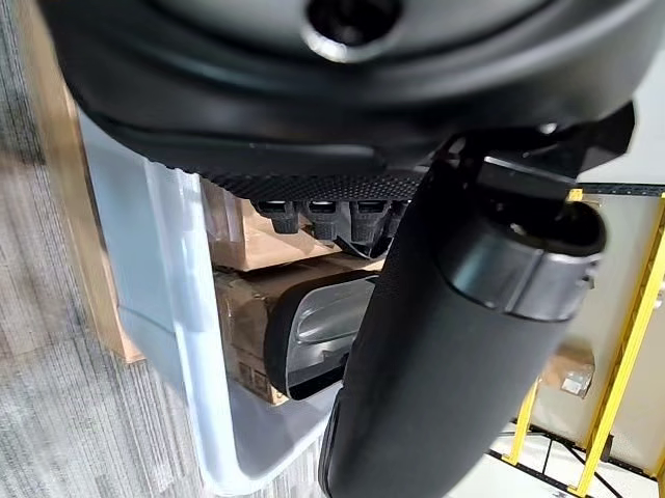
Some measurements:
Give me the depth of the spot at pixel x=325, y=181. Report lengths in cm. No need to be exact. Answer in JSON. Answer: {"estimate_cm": 9}
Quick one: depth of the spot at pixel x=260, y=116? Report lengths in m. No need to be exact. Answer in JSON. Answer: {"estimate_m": 0.05}
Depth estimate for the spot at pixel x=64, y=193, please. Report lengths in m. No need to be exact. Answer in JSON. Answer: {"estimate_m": 0.47}
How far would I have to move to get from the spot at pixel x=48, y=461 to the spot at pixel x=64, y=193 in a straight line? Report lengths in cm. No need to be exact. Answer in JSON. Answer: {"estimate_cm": 46}
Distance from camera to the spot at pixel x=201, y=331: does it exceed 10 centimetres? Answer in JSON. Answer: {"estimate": true}
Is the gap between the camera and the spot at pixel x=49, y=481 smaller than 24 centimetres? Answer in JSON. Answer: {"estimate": false}
